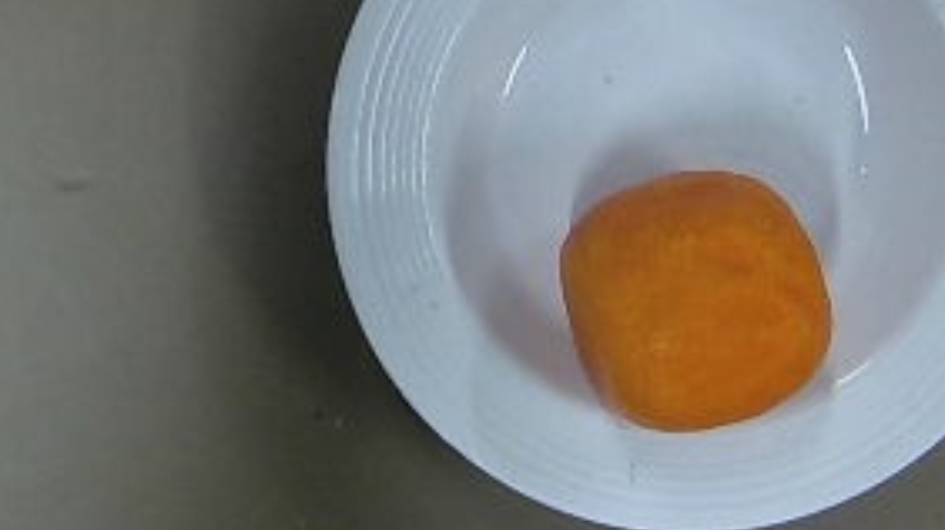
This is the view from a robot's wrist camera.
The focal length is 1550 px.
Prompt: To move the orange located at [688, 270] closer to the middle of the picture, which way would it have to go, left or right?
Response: left

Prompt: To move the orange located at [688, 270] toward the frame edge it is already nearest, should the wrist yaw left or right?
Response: left

